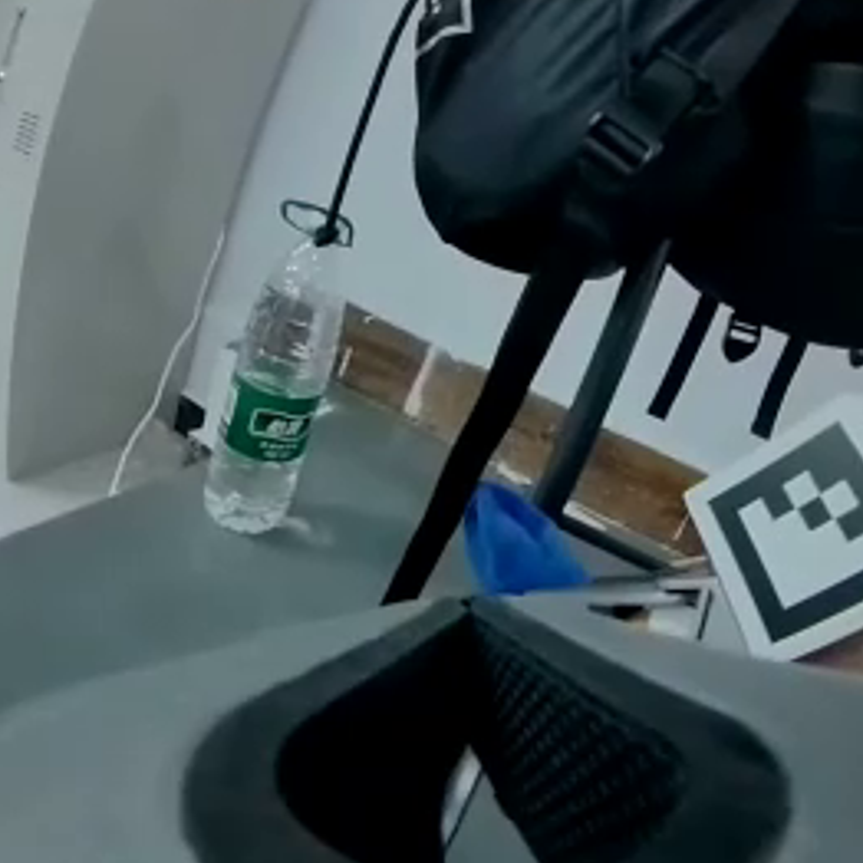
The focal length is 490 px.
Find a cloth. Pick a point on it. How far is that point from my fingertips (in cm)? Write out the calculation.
Where the fingertips would meet: at (505, 595), depth ~ 11.0 cm
Cloth: at (518, 535), depth ~ 26.0 cm
Forward = object depth - fingertip depth = 26.0 - 11.0 = 15.0 cm
Right of the fingertips ~ 1.7 cm
Down from the fingertips ~ 3.8 cm
Total distance = sqrt(forward**2 + right**2 + down**2) = sqrt(15.0**2 + 1.7**2 + 3.8**2) = 15.6 cm
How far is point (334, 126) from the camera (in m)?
0.89
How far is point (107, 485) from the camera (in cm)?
80.7
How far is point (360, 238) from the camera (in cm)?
90.4
